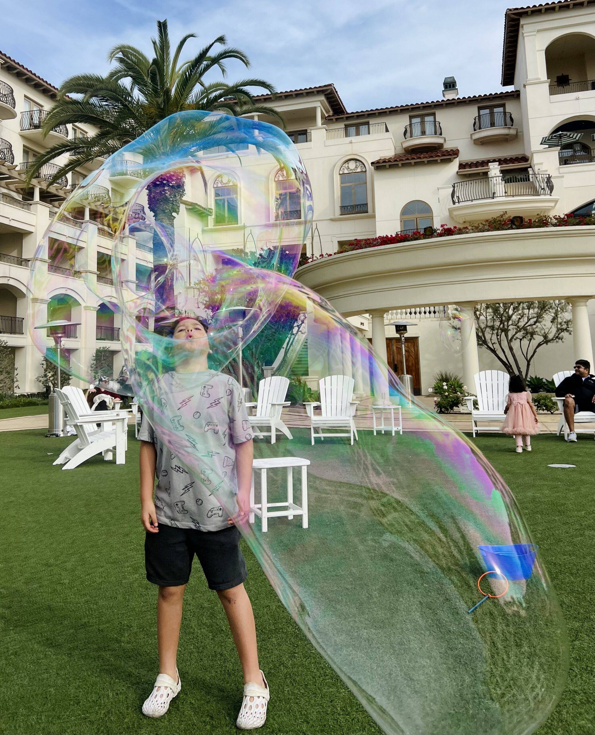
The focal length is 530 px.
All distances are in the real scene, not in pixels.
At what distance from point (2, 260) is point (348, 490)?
32298 millimetres

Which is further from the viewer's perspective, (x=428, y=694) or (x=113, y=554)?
(x=113, y=554)

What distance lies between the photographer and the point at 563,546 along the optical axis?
166 inches

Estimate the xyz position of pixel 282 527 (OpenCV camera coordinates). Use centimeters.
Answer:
(-7, 72, 237)

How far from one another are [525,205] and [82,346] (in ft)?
81.9

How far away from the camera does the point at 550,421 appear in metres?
13.7

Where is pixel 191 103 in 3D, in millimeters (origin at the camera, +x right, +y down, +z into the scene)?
(-3027, -7581, 15180)

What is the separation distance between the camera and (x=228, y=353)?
2.79 m

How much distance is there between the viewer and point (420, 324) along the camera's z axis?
25078mm

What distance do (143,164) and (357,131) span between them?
34.0 m

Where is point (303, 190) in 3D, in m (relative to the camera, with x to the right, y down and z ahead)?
(0.04, -1.19, 3.55)

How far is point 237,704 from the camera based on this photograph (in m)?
2.38

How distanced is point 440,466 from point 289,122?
118 ft

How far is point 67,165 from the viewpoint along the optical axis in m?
15.7

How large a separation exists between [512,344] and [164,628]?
25.1 meters

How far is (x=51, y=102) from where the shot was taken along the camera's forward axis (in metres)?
33.8

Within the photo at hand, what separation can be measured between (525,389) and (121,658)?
8.85 meters

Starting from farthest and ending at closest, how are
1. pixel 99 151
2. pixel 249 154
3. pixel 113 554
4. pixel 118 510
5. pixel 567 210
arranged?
pixel 567 210 > pixel 99 151 > pixel 118 510 > pixel 113 554 > pixel 249 154

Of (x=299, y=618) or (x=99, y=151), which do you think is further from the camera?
(x=99, y=151)

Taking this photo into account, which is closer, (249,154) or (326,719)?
(326,719)

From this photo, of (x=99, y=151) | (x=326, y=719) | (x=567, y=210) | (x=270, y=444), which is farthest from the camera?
(x=567, y=210)

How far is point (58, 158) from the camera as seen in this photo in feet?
118

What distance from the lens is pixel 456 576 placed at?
6.97 feet
